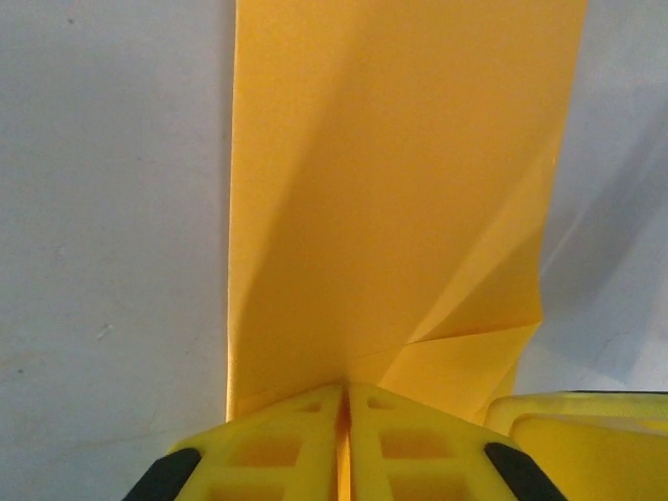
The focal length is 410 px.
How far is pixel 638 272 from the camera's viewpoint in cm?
17.2

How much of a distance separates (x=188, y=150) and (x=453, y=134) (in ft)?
0.191

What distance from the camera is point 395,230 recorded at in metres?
0.090

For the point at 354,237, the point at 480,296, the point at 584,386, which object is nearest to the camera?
the point at 354,237

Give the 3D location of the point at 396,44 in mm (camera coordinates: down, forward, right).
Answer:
(-39, 78, 12)

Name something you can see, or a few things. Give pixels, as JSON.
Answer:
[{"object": "band", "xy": [396, 188]}]

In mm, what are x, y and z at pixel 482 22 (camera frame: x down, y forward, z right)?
(-50, 89, 32)

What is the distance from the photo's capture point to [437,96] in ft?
0.285

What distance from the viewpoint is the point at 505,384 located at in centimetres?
13.2

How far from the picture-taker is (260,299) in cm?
7.5

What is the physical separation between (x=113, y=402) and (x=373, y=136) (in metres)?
0.065

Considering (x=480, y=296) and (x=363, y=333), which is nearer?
(x=363, y=333)

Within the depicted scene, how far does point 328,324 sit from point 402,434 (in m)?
0.026

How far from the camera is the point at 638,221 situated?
160 mm

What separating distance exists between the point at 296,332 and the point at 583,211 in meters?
0.108

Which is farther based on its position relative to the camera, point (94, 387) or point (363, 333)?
point (363, 333)

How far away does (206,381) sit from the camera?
0.240 ft

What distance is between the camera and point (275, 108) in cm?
6.8
